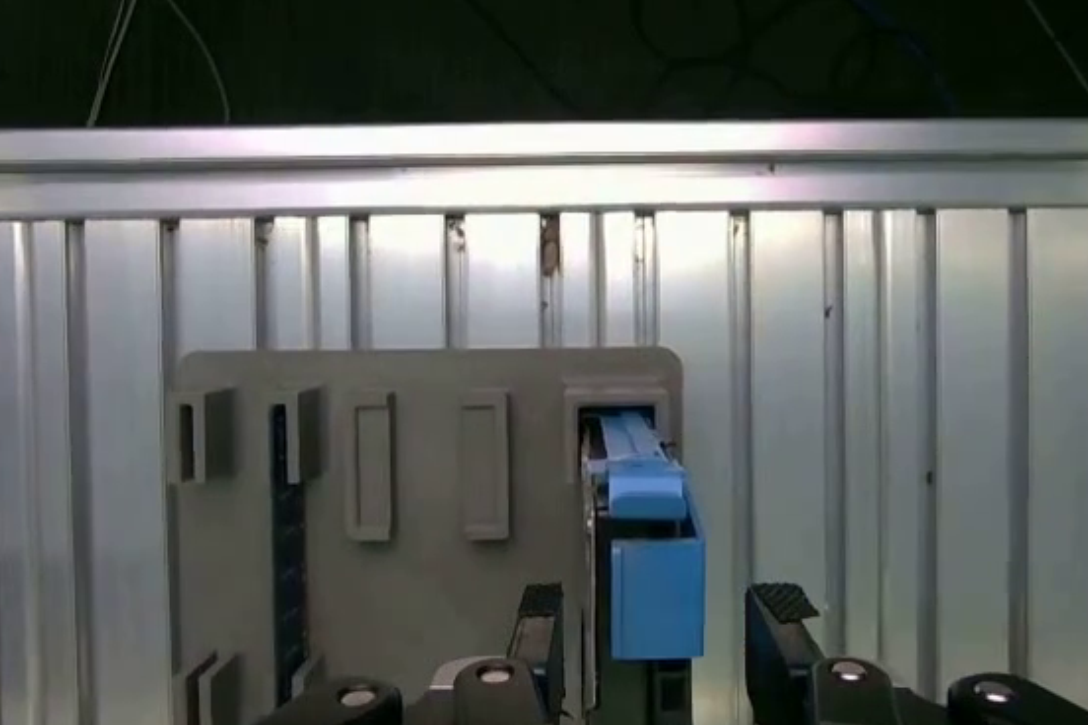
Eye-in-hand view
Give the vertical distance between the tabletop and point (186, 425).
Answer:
~2.9 centimetres
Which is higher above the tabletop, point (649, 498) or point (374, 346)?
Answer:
Point (649, 498)
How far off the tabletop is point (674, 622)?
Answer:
~15.9 centimetres
